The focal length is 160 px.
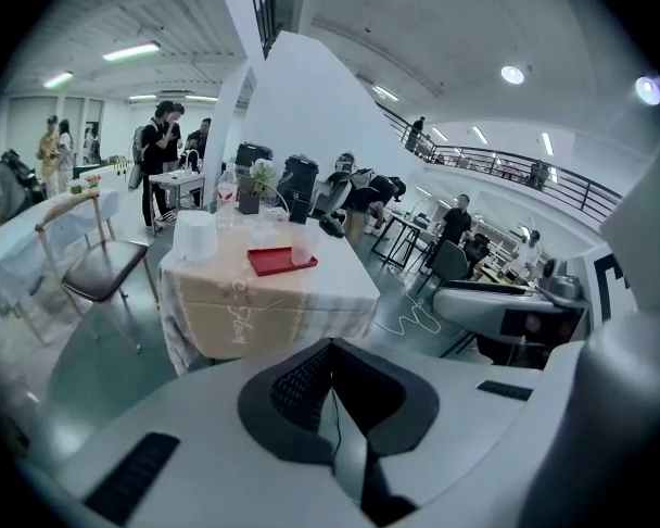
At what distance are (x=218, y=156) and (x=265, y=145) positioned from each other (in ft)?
3.234

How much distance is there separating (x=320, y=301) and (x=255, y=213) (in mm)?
558

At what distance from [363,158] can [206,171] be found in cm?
315.9

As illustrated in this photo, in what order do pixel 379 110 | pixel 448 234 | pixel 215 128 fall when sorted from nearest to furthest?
pixel 215 128 < pixel 448 234 < pixel 379 110

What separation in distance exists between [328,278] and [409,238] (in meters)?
2.650

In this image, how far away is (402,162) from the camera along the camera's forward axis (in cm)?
373.8

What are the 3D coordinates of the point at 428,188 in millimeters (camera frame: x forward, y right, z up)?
(4544, 3183, 2429)

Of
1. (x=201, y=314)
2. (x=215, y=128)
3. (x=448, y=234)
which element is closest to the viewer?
(x=201, y=314)

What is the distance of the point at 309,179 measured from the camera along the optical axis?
2.637 meters

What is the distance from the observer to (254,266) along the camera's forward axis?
0.405 m

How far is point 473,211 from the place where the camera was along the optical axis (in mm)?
3589

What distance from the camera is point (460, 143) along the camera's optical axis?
11.950 ft

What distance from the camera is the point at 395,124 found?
388.2 cm

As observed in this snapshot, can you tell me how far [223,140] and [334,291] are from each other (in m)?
2.753

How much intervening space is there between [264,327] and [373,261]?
2235 millimetres

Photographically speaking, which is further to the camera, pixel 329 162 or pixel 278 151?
pixel 329 162

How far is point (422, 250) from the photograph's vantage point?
8.713 feet

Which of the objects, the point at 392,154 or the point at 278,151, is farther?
the point at 392,154

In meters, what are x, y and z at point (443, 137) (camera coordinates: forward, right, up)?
(3.874, 3.721, 4.114)

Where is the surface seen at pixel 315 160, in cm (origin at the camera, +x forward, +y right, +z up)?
(299.0, -29.8, 211.8)

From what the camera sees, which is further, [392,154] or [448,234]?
[392,154]

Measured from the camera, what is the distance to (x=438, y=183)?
4279 mm

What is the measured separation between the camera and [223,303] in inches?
14.00
